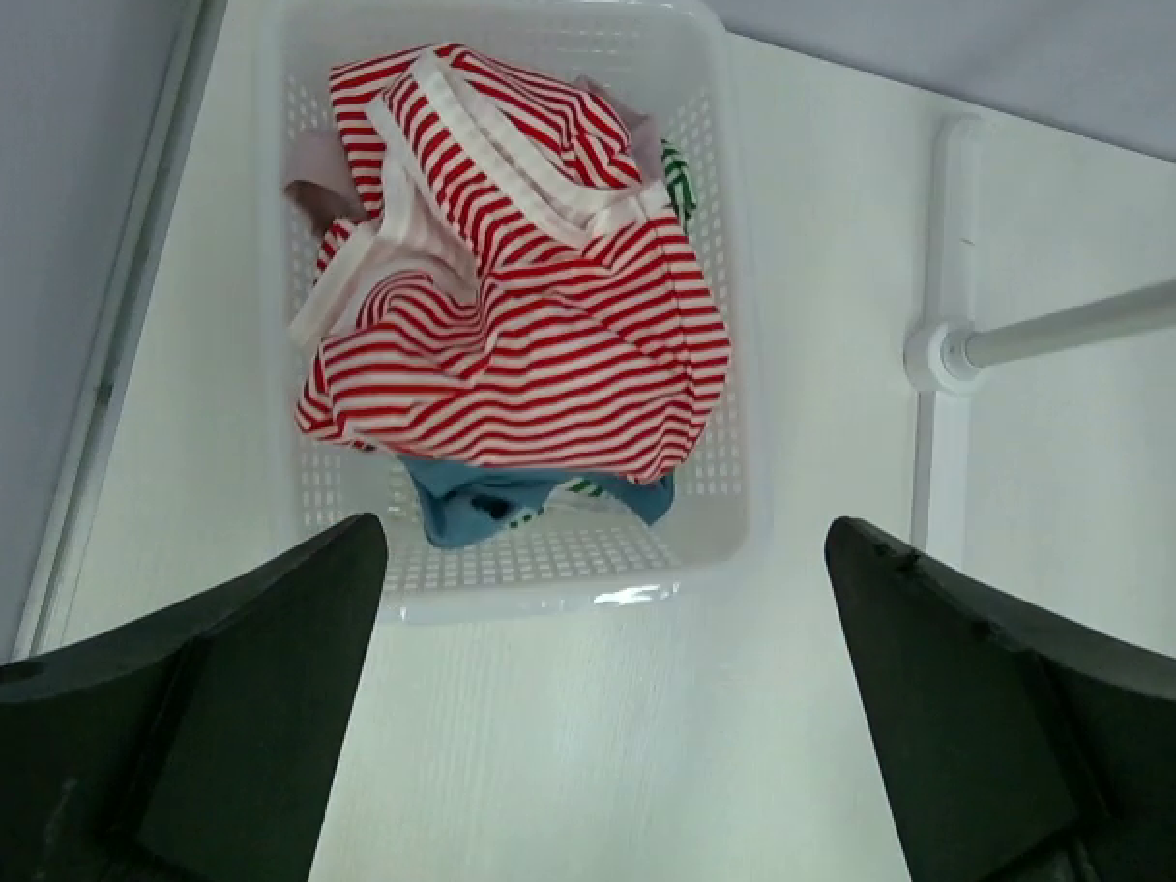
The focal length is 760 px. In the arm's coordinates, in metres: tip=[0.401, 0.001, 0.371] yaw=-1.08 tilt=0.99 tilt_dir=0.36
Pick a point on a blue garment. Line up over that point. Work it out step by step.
Blue garment: at (470, 503)
Where the gripper would land: (515, 517)
Gap right in the image ~ -0.027 m
Gap up in the image ~ 0.007 m
Image right, in the arm's axes = (cos(yaw), sin(yaw)) = (cos(-1.08), sin(-1.08)) = (0.471, -0.882)
Image up, in the arm's axes = (-sin(yaw), cos(yaw)) = (0.882, 0.471)
Move = gap right * image right + gap up * image up = -0.027 * (0.471, -0.882) + 0.007 * (0.882, 0.471) = (-0.007, 0.027) m
New position = tip + move = (0.401, 0.001) + (-0.007, 0.027) = (0.394, 0.028) m
Length of the move = sqrt((-0.007)**2 + 0.027**2) = 0.028 m
Lined up before the move (within 0.02 m)? 0.028 >= 0.02, so no
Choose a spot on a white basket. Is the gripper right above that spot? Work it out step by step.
White basket: at (646, 43)
Where the gripper would land: (515, 517)
Gap right in the image ~ 0.069 m
Gap up in the image ~ 0.285 m
Image right, in the arm's axes = (cos(yaw), sin(yaw)) = (cos(-1.08), sin(-1.08)) = (0.471, -0.882)
Image up, in the arm's axes = (-sin(yaw), cos(yaw)) = (0.882, 0.471)
Move = gap right * image right + gap up * image up = 0.069 * (0.471, -0.882) + 0.285 * (0.882, 0.471) = (0.284, 0.073) m
New position = tip + move = (0.401, 0.001) + (0.284, 0.073) = (0.685, 0.074) m
Length of the move = sqrt(0.284**2 + 0.073**2) = 0.293 m
Lined up (within 0.02 m)? 0.293 >= 0.02, so no
